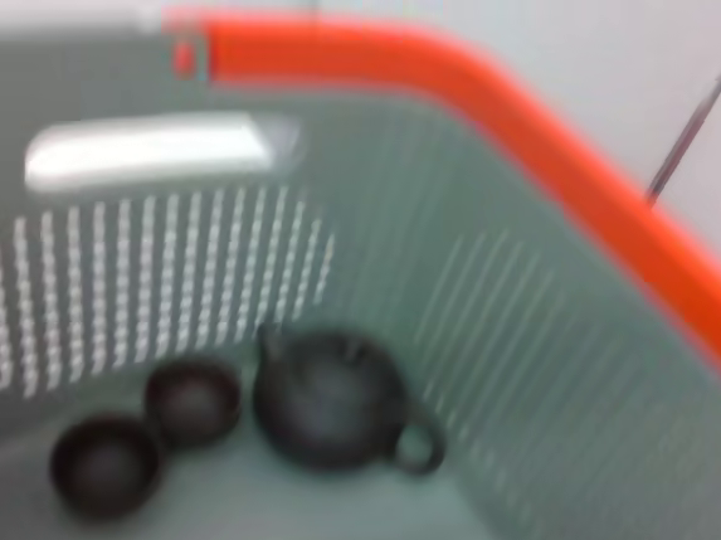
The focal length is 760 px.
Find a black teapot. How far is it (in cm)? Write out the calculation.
Position in the image: (334, 408)
Endpoints: (255, 395), (421, 406)
Apparent span = √((421 − 255)² + (406 − 395)²) = 166 px
True span ≈ 8.9 cm
Distance = focal length × true span ÷ apparent span = 760 × 8.9 ÷ 166 = 40.7 cm
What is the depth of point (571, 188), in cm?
31.4
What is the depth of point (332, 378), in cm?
38.4
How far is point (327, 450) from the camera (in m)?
0.386
